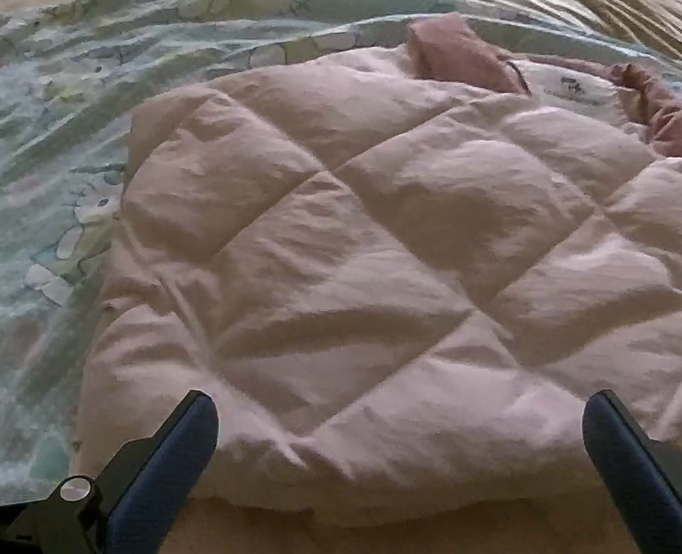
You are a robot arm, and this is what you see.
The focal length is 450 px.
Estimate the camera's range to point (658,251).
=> roughly 146mm
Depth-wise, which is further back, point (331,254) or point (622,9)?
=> point (622,9)
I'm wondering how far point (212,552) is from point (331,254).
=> roughly 110mm
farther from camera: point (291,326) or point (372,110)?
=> point (372,110)
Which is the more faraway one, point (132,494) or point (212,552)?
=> point (212,552)
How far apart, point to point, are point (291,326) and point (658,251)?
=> roughly 144mm
